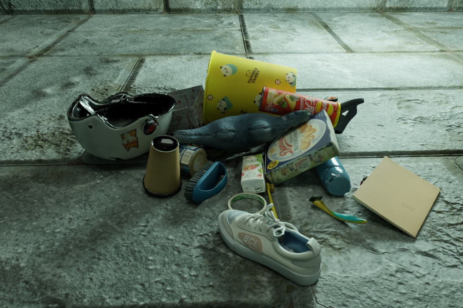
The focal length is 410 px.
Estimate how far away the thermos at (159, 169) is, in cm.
95.1
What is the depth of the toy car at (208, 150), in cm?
114.7
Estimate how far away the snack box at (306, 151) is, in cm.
103.6
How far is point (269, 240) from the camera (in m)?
0.737
